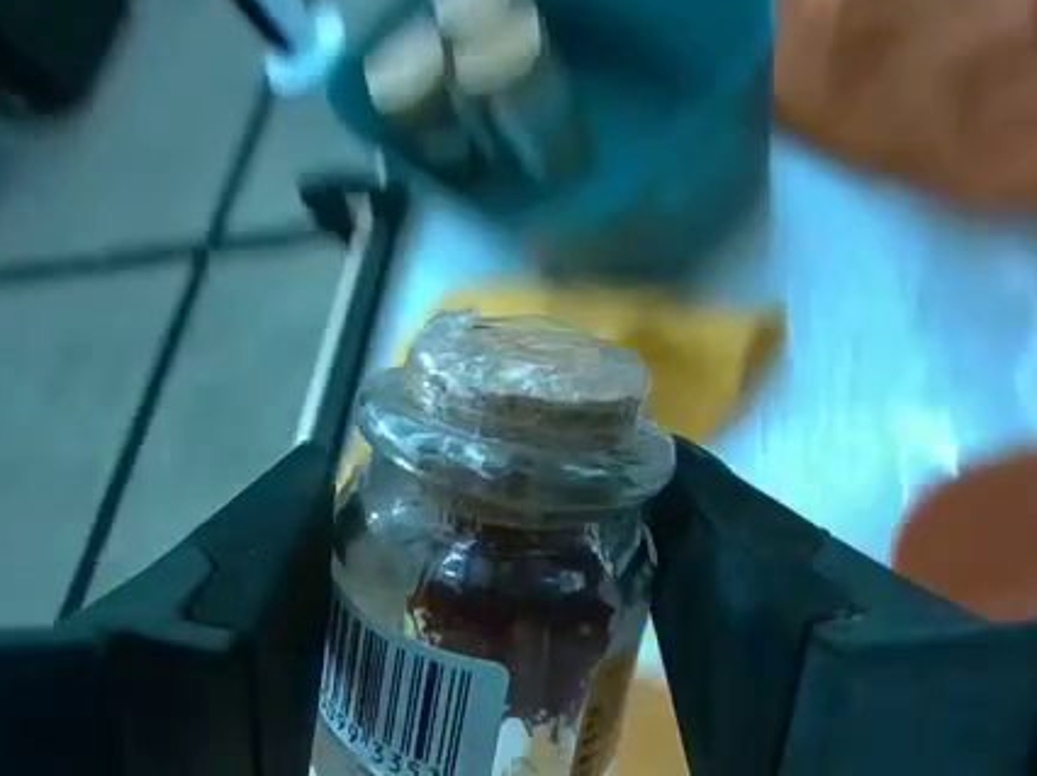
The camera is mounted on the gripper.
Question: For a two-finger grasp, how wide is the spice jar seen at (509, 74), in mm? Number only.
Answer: 74

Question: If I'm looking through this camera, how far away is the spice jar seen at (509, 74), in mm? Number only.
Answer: 488

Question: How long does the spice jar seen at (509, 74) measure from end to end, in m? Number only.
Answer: 0.116

